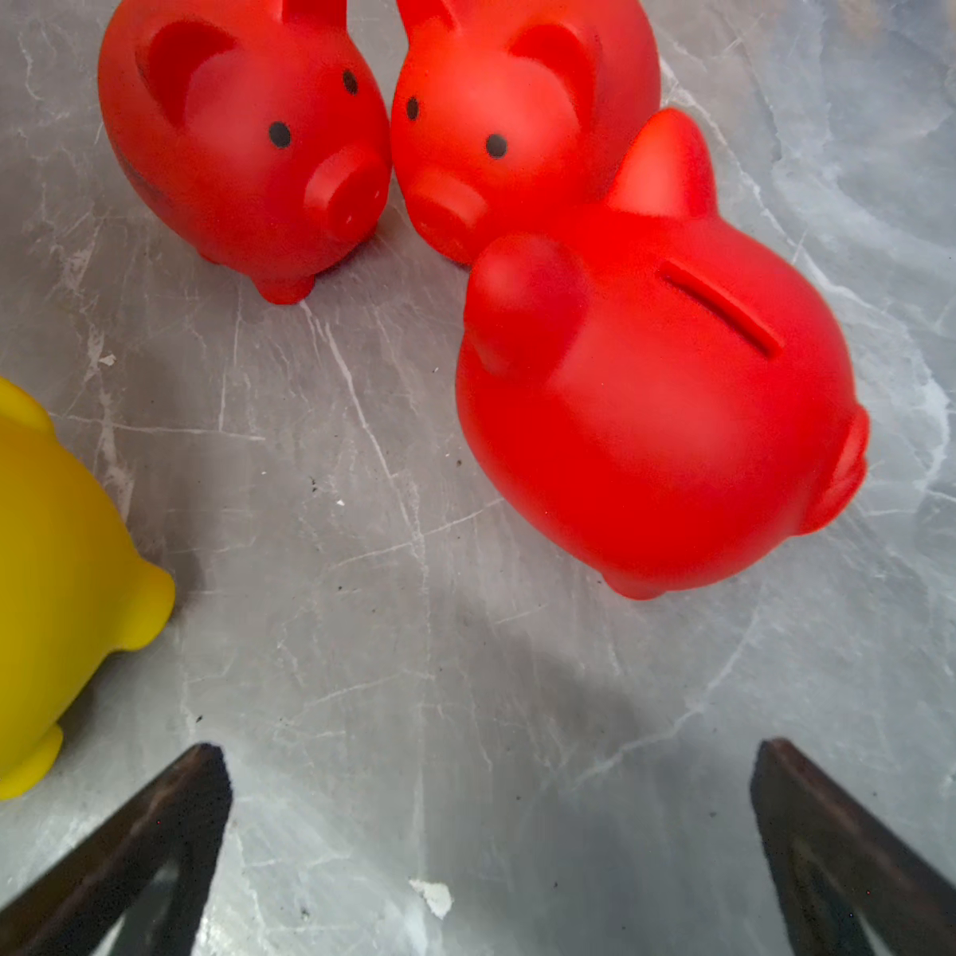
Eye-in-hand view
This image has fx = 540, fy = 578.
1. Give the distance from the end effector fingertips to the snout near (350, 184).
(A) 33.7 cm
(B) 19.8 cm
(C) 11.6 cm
B
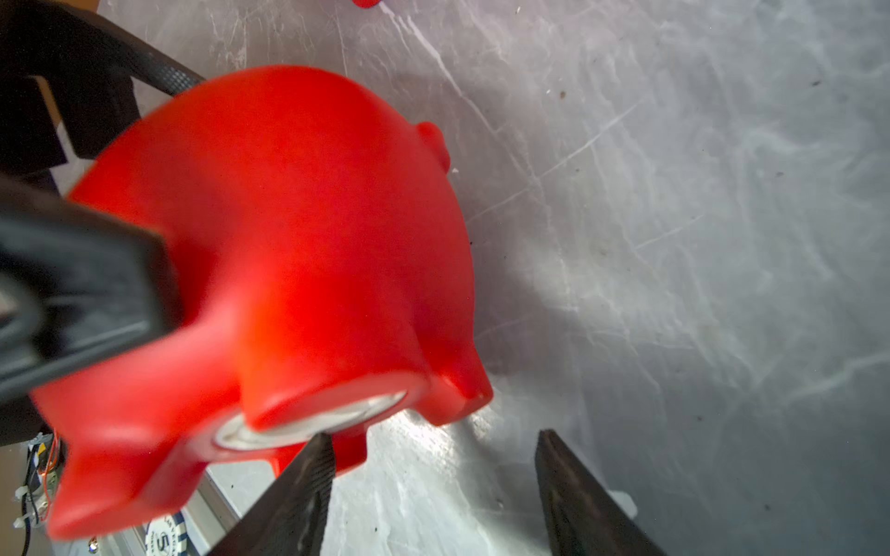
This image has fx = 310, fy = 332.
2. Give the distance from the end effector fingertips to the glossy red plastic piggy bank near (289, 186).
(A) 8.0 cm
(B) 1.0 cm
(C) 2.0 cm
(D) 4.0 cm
A
